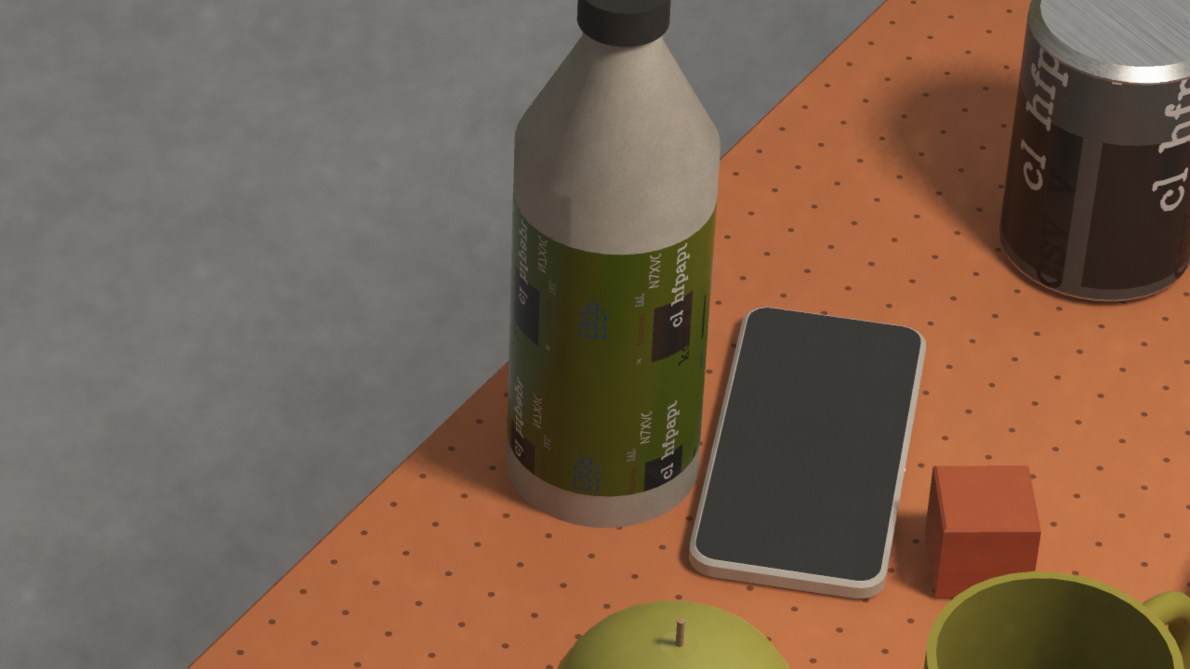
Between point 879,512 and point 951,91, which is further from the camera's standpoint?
point 951,91

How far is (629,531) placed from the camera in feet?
4.29

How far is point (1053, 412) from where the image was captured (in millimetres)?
1362

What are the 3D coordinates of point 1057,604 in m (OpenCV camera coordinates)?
(0.146, 0.085, 1.179)

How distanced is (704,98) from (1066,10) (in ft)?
4.90

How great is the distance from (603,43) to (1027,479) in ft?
0.73

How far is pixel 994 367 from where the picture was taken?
4.529ft

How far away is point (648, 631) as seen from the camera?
45.76 inches

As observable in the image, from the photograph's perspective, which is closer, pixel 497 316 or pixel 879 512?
pixel 879 512

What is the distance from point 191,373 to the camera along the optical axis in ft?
8.50

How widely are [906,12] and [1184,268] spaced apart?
0.643 ft

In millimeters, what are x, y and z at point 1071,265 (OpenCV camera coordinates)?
(178, -26, 1398)

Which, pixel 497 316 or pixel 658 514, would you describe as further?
pixel 497 316

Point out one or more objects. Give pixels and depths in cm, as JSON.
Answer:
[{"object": "phone", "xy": [810, 453], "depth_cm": 132.8}, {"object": "cube", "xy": [980, 525], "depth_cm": 126.6}]

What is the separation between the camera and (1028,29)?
1366mm

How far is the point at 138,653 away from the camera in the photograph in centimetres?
238.3

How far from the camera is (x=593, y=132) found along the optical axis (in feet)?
3.97

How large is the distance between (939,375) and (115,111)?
1.53 metres
